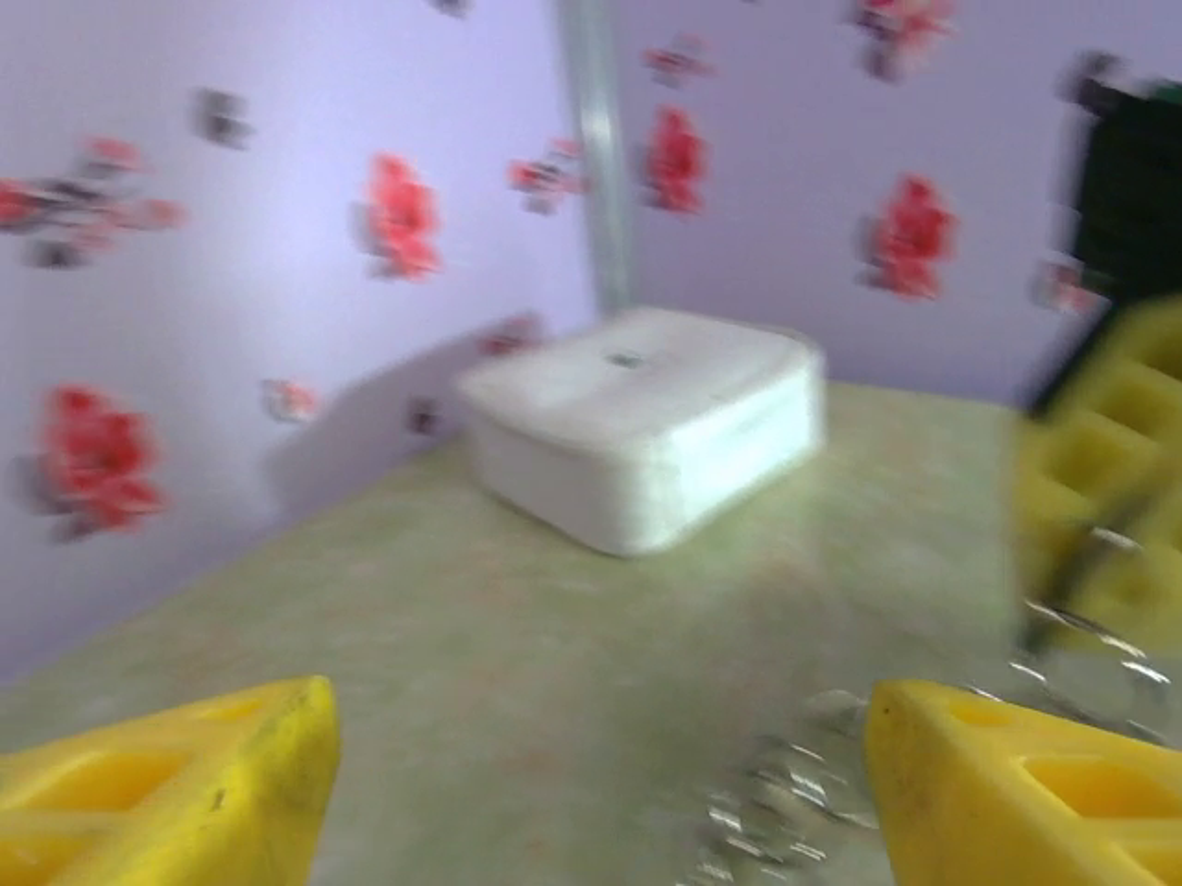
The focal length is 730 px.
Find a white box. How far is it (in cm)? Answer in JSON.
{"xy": [638, 425], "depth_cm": 50.5}
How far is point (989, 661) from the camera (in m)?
0.396
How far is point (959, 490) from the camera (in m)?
0.547
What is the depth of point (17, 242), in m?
0.477
